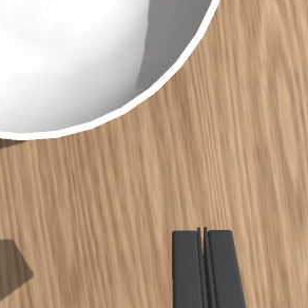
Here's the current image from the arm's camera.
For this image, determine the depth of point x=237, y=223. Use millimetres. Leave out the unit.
258
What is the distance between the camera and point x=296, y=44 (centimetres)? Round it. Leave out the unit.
26
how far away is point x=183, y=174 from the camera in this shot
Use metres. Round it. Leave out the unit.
0.26
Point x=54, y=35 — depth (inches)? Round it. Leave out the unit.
10
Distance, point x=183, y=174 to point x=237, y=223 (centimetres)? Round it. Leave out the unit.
4
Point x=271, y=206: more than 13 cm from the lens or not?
yes
